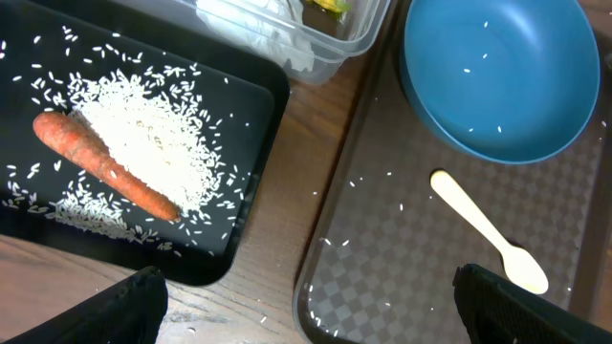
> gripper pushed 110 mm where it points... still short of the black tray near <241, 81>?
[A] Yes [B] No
A
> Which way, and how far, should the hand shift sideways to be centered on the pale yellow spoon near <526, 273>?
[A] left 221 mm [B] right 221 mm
B
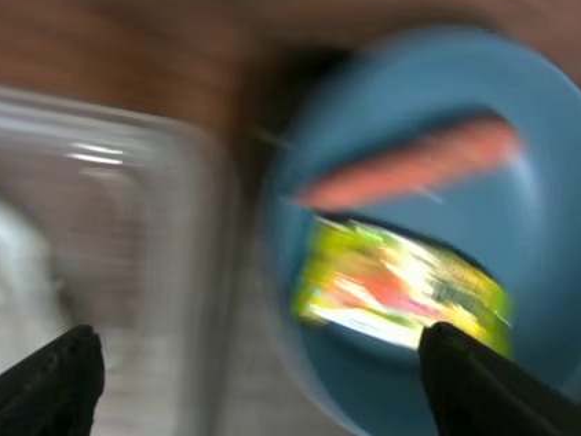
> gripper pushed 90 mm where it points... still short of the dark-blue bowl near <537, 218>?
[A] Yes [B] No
A
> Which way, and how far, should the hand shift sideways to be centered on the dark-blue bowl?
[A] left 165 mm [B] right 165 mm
B
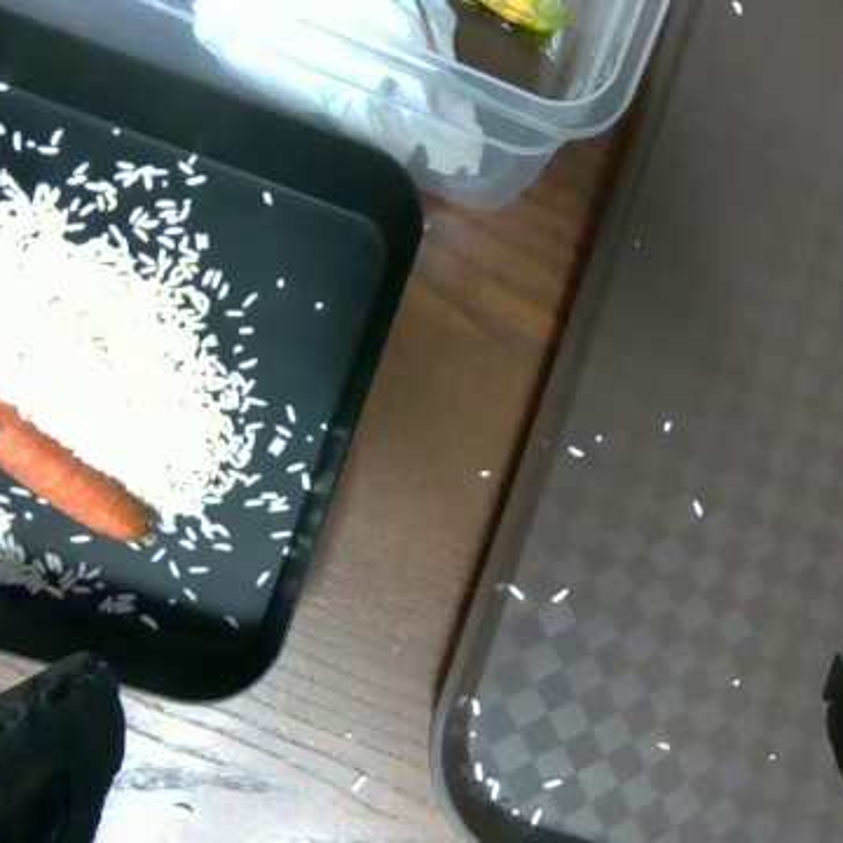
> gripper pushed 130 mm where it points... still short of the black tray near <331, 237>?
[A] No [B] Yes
B
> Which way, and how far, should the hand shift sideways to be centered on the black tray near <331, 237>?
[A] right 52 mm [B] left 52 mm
B
